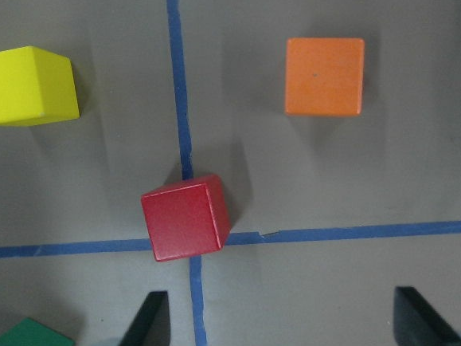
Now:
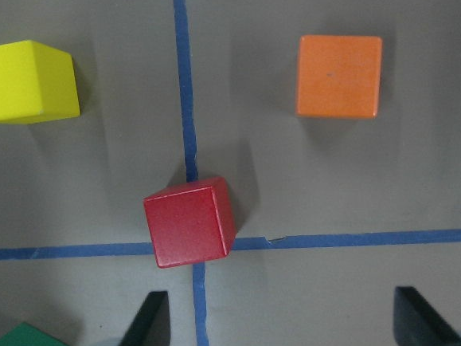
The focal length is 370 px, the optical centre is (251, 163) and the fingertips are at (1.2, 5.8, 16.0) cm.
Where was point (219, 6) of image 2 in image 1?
[210, 11]
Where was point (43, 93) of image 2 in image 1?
[44, 96]
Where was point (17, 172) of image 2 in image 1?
[20, 173]
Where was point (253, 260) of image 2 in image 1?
[247, 254]
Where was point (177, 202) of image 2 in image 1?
[172, 198]
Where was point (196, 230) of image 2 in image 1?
[191, 226]
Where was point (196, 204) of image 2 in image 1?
[191, 200]
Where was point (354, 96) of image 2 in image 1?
[339, 95]
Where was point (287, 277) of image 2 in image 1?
[280, 270]
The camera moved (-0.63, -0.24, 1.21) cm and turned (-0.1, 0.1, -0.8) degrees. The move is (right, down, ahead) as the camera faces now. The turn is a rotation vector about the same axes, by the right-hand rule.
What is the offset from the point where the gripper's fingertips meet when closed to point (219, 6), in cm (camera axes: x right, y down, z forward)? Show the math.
Same point in image 1: (210, 11)
Lens distortion: small
With the camera's turn undone = (210, 11) rotated by (0.1, -0.1, 0.8) degrees = (211, 10)
Disparity in x = 211 - 219 = -8 px, too small to triangulate
Estimated depth: about 27.6 cm
Right of the camera = (x - centre x) * depth / focal length = (219 - 251) * 27.6 / 370 = -2.4 cm
Down from the camera = (y - centre y) * depth / focal length = (6 - 163) * 27.6 / 370 = -11.7 cm
From the fingertips = (right, down, depth) - fingertips = (-2.4, -11.7, 27.6) - (1.2, 5.8, 16.0) = (-3.6, -17.5, 11.6) cm
Would the fingertips close on that exact spot? no
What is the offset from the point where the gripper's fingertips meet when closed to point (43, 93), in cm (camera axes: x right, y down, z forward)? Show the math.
Same point in image 1: (44, 96)
Lens distortion: small
With the camera's turn undone = (44, 96) rotated by (0.1, -0.1, 0.8) degrees = (44, 92)
Disparity in x = 44 - 43 = 1 px, too small to triangulate
Estimated depth: about 24.7 cm
Right of the camera = (x - centre x) * depth / focal length = (43 - 251) * 24.7 / 370 = -13.9 cm
Down from the camera = (y - centre y) * depth / focal length = (93 - 163) * 24.7 / 370 = -4.7 cm
From the fingertips = (right, down, depth) - fingertips = (-13.9, -4.7, 24.7) - (1.2, 5.8, 16.0) = (-15.1, -10.5, 8.7) cm
Would the fingertips close on that exact spot? no
